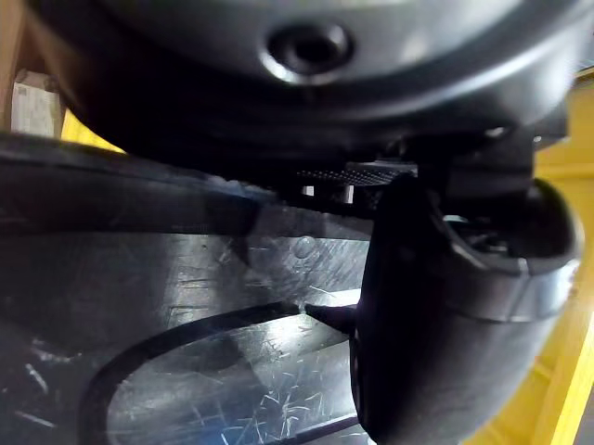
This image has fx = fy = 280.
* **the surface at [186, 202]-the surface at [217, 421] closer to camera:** the surface at [186, 202]
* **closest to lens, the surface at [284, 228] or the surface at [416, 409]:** the surface at [416, 409]
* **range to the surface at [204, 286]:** 8.2 cm
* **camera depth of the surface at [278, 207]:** 8.5 cm
